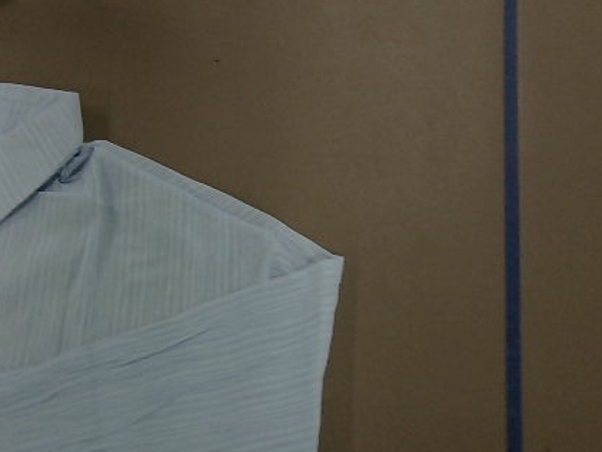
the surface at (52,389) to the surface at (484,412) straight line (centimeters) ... 28.1
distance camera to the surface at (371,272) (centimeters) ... 45.5
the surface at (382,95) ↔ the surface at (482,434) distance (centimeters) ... 24.3
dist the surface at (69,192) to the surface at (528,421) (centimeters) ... 34.5
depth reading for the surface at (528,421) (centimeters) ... 43.2
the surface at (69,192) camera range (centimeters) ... 46.1
